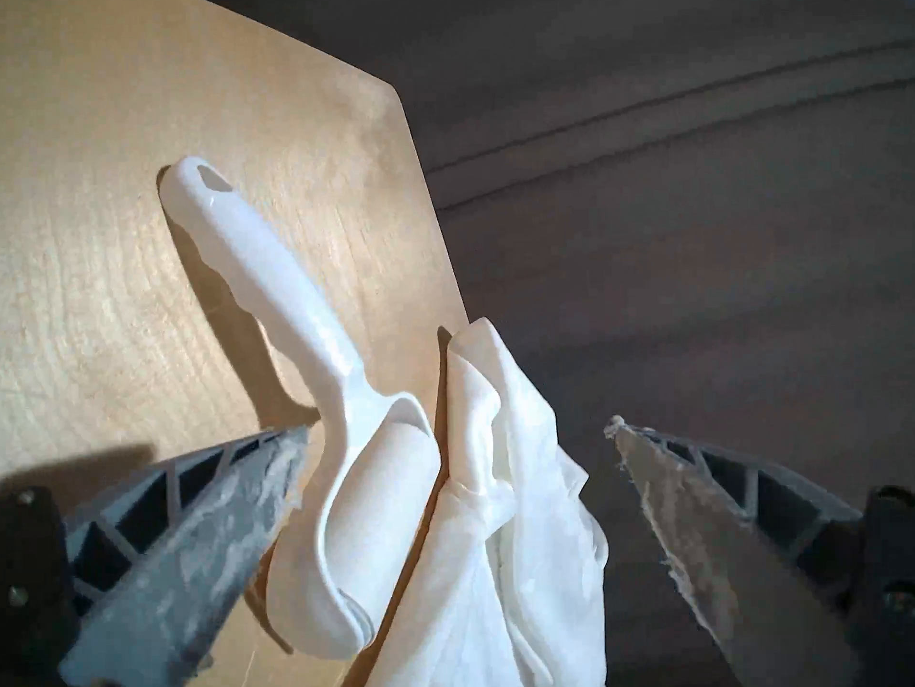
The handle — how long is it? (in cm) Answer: 10.1 cm
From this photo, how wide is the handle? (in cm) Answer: 2.6 cm
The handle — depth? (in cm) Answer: 16.0 cm
